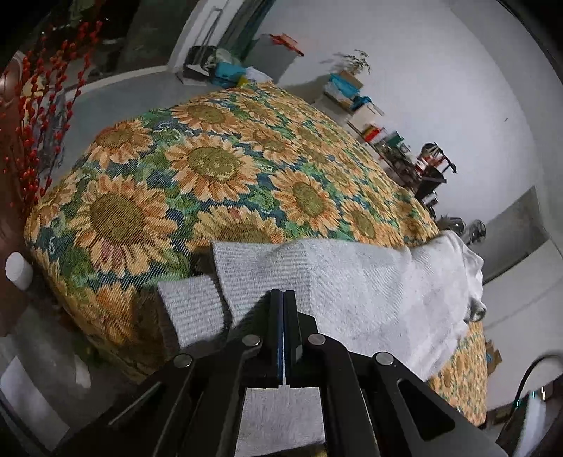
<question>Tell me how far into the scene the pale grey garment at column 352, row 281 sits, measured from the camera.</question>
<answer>Its depth is about 17.0 cm.</answer>
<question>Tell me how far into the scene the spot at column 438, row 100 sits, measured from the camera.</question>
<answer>Its depth is about 157.7 cm.</answer>
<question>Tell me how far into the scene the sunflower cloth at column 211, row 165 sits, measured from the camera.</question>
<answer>Its depth is about 17.9 cm.</answer>
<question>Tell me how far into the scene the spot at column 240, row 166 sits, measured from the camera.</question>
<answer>Its depth is about 19.7 cm.</answer>
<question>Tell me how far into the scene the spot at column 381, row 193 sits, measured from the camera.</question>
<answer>Its depth is about 38.3 cm.</answer>
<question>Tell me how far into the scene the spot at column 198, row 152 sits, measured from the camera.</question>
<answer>Its depth is about 17.9 cm.</answer>
